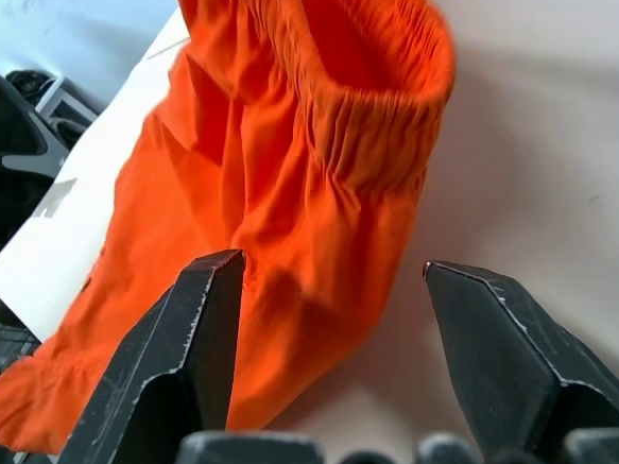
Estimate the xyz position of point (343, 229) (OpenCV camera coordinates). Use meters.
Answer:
(0.008, -0.001, 0.104)

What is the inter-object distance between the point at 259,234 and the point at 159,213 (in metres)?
0.150

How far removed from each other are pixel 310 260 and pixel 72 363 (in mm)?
191

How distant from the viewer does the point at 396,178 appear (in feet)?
0.337

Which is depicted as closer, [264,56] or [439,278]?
[439,278]

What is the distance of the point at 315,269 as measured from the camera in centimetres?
10.6

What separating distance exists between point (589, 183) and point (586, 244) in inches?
0.78

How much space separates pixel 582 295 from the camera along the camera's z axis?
0.350ft

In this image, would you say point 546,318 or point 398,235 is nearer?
point 546,318

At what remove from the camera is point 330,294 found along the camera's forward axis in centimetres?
10.7

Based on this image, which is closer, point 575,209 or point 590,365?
point 590,365

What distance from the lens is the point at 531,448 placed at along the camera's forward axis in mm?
64

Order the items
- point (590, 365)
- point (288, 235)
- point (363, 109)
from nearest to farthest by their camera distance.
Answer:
point (590, 365) → point (363, 109) → point (288, 235)

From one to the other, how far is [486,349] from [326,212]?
48 mm

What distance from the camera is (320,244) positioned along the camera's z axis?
0.105m

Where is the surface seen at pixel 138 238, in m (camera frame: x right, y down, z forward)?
(-0.106, 0.004, 0.259)

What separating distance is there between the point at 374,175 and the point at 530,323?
4.8cm

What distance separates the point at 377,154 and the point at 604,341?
0.068 meters

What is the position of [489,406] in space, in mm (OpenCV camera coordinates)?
(32, 31, 74)

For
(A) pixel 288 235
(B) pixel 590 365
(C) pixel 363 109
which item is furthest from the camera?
(A) pixel 288 235

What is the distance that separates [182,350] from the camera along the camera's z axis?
2.38 inches

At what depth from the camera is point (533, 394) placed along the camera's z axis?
63 millimetres

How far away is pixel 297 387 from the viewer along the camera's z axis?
118mm
